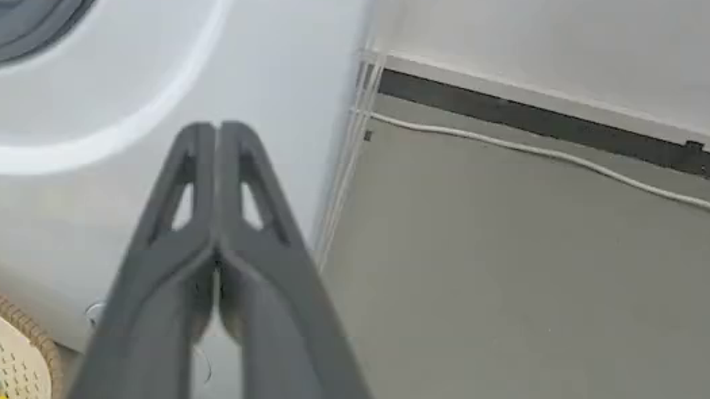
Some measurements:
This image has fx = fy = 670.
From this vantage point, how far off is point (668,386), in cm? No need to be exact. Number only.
74
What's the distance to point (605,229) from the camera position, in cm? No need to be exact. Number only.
88
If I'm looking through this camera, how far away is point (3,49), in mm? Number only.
375
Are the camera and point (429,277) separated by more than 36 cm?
Yes
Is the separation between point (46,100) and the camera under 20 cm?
No
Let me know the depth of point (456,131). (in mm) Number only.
947
